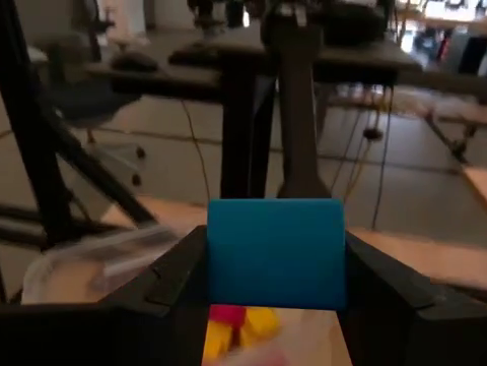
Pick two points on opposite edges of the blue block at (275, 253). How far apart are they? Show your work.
Real size ≈ 2.9 cm
Opposite edges: (275, 199), (275, 306)
Size in the image = 306 - 199 = 107 px
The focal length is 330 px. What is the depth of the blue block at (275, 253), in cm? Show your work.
Depth = focal length · real size / size in the image = 330 · 2.9 / 107 = 8.9 cm
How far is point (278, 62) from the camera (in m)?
0.442
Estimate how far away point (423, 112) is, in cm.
201.2
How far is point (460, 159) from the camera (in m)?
2.409
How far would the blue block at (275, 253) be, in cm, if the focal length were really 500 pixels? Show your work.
Depth = focal length · real size / size in the image = 500 · 2.9 / 107 = 13.6 cm
